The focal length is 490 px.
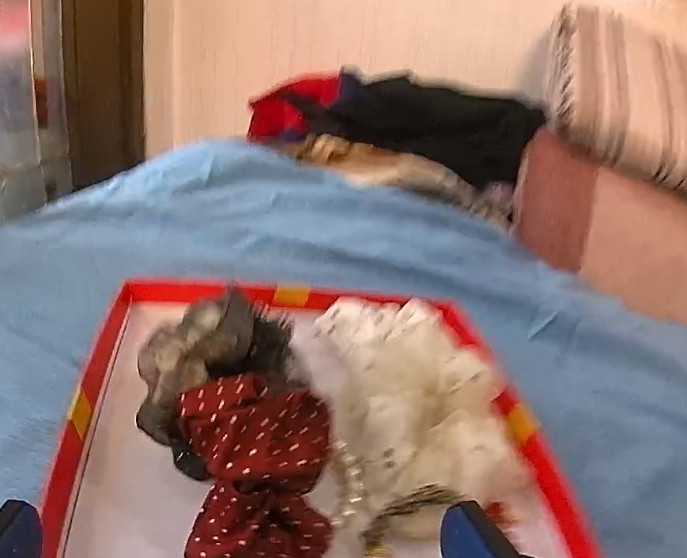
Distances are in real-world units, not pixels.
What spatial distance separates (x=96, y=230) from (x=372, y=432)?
392 mm

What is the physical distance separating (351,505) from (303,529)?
42 millimetres

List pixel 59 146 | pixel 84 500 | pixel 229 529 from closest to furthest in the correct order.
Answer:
pixel 229 529 < pixel 84 500 < pixel 59 146

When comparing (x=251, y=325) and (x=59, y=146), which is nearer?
(x=251, y=325)

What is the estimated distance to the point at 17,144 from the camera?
76.9cm

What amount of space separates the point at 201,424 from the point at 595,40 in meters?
0.750

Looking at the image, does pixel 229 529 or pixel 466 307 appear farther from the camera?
pixel 466 307

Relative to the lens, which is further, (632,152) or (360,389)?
(632,152)

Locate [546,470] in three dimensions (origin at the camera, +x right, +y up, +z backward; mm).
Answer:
(123, -103, -249)

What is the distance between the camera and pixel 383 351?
286 millimetres

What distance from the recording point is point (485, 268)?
0.557 metres

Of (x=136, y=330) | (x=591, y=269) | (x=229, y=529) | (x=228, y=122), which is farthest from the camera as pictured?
(x=228, y=122)

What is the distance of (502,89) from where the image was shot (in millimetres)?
862

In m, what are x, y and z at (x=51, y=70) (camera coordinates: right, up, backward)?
(-0.549, 0.452, -0.789)

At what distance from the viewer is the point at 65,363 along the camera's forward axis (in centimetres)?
28.2

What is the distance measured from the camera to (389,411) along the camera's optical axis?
0.819ft

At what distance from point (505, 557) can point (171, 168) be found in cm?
66.2

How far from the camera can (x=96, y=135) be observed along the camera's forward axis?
3.162ft

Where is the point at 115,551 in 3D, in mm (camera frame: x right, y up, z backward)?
(-100, -122, -176)

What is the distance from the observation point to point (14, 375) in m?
0.261

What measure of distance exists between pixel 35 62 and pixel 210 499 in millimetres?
938

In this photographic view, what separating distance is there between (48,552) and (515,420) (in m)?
0.274

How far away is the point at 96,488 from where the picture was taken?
8.02 inches
